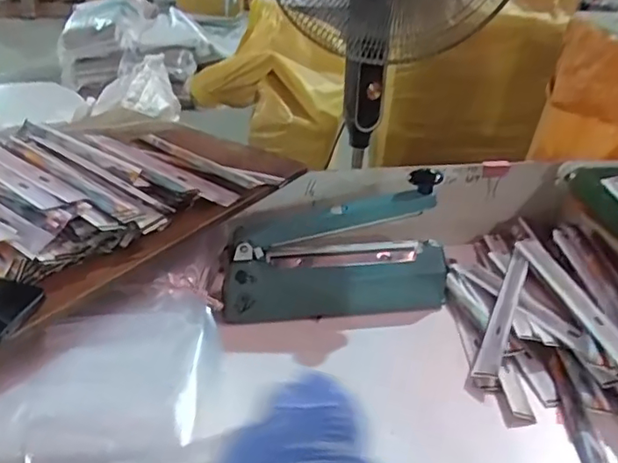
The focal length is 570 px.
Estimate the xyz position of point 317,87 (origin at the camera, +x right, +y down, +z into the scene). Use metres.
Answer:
(0.030, -0.524, 2.083)

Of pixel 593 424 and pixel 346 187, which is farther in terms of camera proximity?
pixel 346 187

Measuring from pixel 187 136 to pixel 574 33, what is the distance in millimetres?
709

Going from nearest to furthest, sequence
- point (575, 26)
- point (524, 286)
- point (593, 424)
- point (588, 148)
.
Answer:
point (593, 424)
point (524, 286)
point (575, 26)
point (588, 148)

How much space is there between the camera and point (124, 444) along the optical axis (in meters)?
0.511

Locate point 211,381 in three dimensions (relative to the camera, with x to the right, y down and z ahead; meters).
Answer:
(-0.112, 0.174, 0.664)

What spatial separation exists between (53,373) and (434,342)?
46.6cm

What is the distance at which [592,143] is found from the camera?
112.5cm

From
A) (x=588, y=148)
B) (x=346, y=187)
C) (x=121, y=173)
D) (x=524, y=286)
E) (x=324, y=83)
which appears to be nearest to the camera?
(x=121, y=173)

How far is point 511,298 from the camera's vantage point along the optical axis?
2.584 feet

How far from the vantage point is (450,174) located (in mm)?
926

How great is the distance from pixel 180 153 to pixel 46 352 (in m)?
0.400

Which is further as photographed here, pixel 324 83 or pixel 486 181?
pixel 324 83

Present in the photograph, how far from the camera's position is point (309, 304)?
0.793 meters

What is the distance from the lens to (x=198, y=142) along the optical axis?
95.7 cm

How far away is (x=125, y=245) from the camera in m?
0.661

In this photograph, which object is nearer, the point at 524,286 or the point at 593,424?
the point at 593,424

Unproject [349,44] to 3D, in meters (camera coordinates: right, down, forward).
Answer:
(0.080, -0.368, 1.128)

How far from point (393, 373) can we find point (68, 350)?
1.241 feet

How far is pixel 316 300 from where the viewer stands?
2.593ft

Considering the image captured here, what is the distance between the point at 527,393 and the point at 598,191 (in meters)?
0.440

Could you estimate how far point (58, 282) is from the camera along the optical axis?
58.9 cm

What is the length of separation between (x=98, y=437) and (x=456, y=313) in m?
0.503
